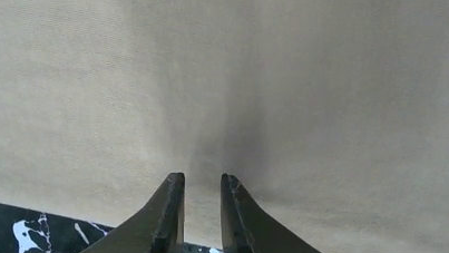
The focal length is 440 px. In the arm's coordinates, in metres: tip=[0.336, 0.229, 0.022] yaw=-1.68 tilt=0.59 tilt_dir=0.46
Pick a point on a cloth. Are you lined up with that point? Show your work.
Cloth: at (321, 29)
Spot straight below the gripper: (209, 174)
Gap right in the image ≈ 0.034 m
Gap up in the image ≈ 0.053 m
Image right, in the arm's axes = (cos(yaw), sin(yaw)) = (cos(-1.68), sin(-1.68)) = (-0.109, -0.994)
Image up, in the arm's axes = (-sin(yaw), cos(yaw)) = (0.994, -0.109)
Move = gap right × image right + gap up × image up = 0.034 × (-0.109, -0.994) + 0.053 × (0.994, -0.109) = (0.049, -0.040) m
Target = tip + move = (0.336, 0.229) + (0.049, -0.040) = (0.385, 0.189) m
Length of the move = √(0.049² + (-0.040)²) = 0.063 m
Lined up (within 0.02 m)? 0.063 ≥ 0.02, so no
